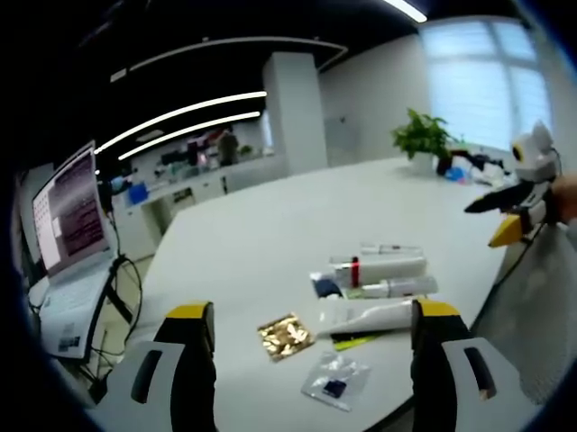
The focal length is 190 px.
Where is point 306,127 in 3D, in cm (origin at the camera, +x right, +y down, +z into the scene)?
(-0.2, -146.5, 271.5)

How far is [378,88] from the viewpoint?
2146 millimetres

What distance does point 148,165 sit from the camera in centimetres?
381.9

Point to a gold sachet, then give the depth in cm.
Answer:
(287, 337), 23.0 cm

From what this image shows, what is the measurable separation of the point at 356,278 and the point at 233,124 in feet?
18.467

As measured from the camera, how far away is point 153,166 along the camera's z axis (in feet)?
12.900

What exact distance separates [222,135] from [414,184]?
3895 millimetres

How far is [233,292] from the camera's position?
1.072ft

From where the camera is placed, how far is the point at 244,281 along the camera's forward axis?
35.3cm

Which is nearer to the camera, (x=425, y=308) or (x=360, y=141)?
(x=425, y=308)

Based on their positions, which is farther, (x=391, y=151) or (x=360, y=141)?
(x=360, y=141)

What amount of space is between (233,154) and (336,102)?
7.498 feet

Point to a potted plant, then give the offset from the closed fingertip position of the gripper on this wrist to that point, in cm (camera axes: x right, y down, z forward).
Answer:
[422,139], offset (59.2, -46.9, 66.1)

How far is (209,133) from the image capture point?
435.6 centimetres

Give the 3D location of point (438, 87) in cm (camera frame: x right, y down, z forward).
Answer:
(155.6, -158.8, 142.9)

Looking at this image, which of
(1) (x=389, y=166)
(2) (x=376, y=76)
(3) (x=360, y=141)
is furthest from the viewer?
(3) (x=360, y=141)

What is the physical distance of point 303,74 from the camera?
230.7cm

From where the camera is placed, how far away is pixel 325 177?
1.073 m

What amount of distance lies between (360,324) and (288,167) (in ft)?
9.205
